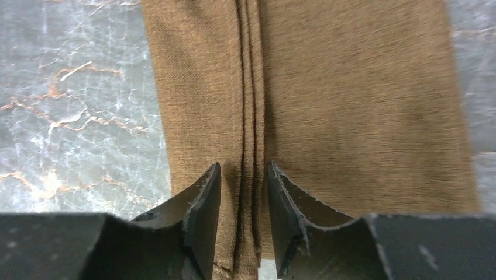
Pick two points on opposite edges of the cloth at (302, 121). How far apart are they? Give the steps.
Real size ~ 17.3 cm
Edges: (167, 144), (459, 96)
Size in pixels = sqrt((459 - 167)**2 + (144 - 96)**2) = 296 px
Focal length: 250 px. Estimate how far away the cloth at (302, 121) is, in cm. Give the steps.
Depth = focal length * real size / size in pixels = 250 * 17.3 / 296 = 14.6 cm
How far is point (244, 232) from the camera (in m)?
0.16
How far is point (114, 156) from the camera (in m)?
0.19
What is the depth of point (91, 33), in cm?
18.9
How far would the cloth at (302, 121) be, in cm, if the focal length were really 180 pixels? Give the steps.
Depth = focal length * real size / size in pixels = 180 * 17.3 / 296 = 10.5 cm
